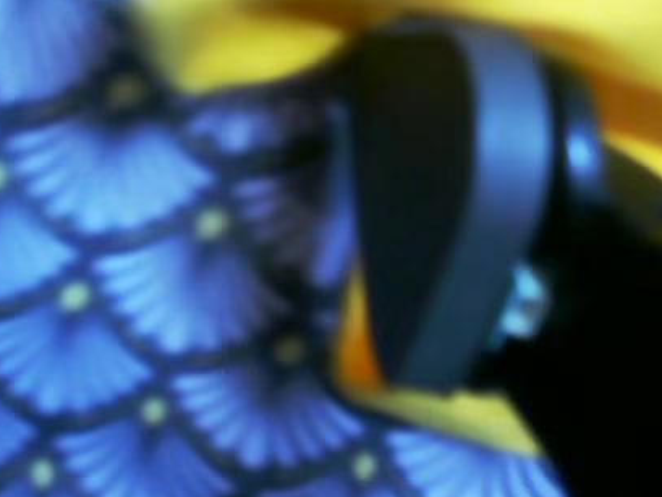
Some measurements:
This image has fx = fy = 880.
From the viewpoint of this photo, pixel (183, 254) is 15.1 cm away.
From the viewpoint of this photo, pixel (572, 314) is 8.7 cm away.
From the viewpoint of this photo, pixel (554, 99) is 8.3 cm away.
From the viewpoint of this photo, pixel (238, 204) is 14.8 cm away.
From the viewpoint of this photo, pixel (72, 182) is 14.5 cm away.
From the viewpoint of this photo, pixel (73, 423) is 16.6 cm away.
